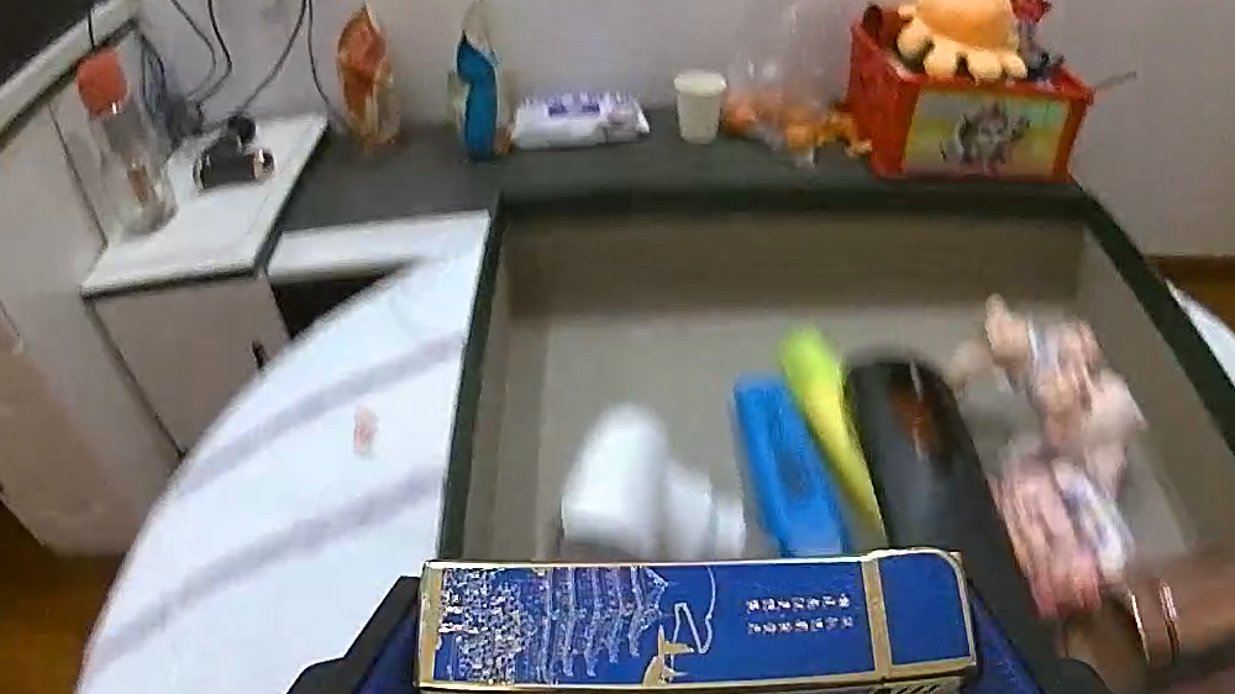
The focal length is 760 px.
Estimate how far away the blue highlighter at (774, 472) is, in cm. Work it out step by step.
Physical span ≈ 2.7 cm
Edge pixels: (747, 481), (822, 457)
Span in the image = √((822 - 747)² + (481 - 457)²) = 79 px
Distance from the camera = focal length · physical span / span in the image = 760 · 2.7 / 79 = 26.0 cm
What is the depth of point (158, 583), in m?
0.227
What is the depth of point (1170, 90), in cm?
118.6
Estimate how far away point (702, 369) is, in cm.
30.9
